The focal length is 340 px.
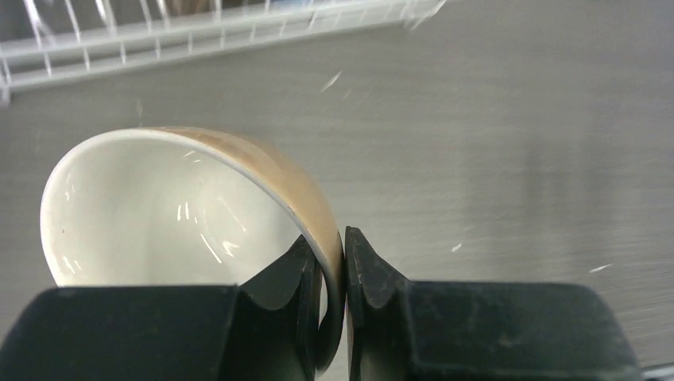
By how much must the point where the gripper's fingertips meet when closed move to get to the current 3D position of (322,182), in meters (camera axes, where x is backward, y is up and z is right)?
(-0.214, 0.027, -0.012)

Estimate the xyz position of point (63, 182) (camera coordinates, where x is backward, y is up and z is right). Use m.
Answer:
(-0.116, 0.003, -0.093)

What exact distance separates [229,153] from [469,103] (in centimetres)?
37.2

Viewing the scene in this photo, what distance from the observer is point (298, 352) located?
73 millimetres

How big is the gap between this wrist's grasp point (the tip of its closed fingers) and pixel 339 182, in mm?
221

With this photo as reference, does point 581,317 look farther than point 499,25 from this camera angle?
No

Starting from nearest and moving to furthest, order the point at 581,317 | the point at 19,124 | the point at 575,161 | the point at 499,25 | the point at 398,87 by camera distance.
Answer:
the point at 581,317
the point at 19,124
the point at 398,87
the point at 499,25
the point at 575,161

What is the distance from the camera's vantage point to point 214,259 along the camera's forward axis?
16.9 cm

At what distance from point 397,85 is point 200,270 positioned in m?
0.298

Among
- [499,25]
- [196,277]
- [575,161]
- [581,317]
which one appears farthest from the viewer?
[575,161]

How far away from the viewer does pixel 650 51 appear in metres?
0.485

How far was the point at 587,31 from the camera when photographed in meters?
0.454

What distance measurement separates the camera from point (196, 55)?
0.327 meters

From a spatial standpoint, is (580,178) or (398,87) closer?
(398,87)

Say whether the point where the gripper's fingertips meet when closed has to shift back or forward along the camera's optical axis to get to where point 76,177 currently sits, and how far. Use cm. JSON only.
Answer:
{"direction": "back", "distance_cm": 3.1}

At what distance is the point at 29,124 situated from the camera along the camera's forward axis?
293 millimetres

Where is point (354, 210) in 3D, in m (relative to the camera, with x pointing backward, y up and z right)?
(-0.374, -0.021, 0.019)

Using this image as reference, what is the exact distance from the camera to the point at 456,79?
403mm

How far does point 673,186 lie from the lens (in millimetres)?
505

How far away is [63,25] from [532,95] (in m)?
0.504

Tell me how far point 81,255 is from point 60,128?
23.6 centimetres

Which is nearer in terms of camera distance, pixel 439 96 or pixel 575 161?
pixel 439 96

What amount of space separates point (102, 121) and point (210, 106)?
0.095 metres

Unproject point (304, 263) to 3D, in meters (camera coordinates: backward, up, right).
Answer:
(-0.097, -0.020, -0.009)

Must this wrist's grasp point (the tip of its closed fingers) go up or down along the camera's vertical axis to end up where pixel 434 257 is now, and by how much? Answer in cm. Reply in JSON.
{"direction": "down", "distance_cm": 6.0}

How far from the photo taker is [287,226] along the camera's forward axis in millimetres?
163

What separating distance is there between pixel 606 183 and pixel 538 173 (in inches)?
4.71
